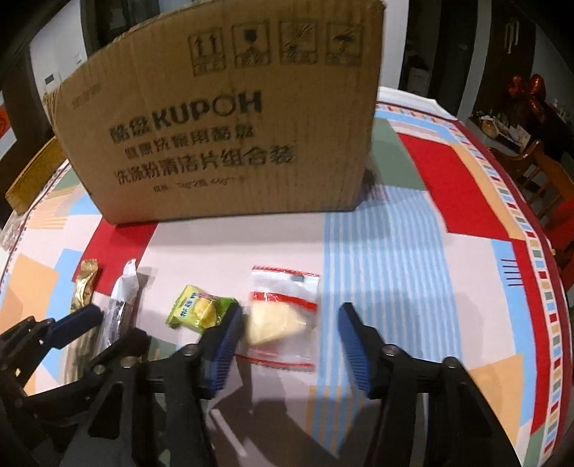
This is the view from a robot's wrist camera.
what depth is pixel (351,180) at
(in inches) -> 5.5
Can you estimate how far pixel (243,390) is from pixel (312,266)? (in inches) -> 3.5
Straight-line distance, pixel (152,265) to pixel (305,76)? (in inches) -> 6.5
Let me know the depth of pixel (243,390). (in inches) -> 4.0
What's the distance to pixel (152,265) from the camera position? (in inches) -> 5.9
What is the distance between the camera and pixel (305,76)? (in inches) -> 3.3
